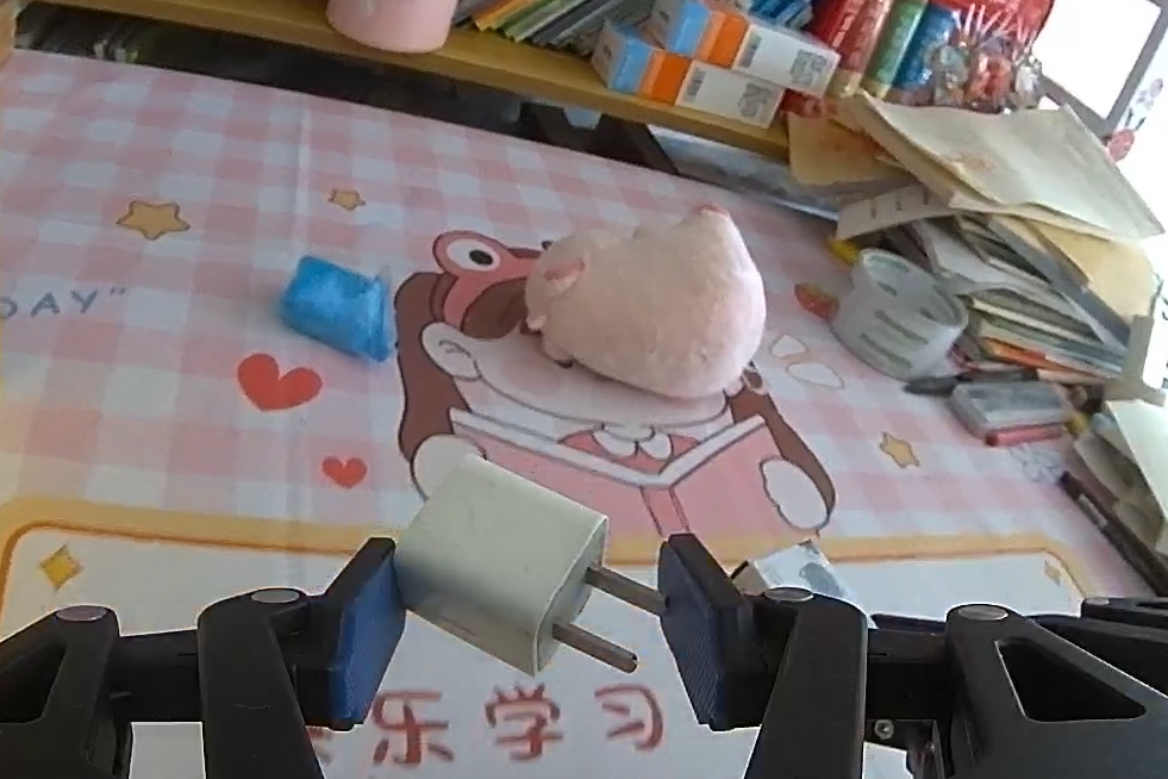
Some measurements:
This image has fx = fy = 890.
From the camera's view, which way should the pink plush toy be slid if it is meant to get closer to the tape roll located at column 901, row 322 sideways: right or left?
right
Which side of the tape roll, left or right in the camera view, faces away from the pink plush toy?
right
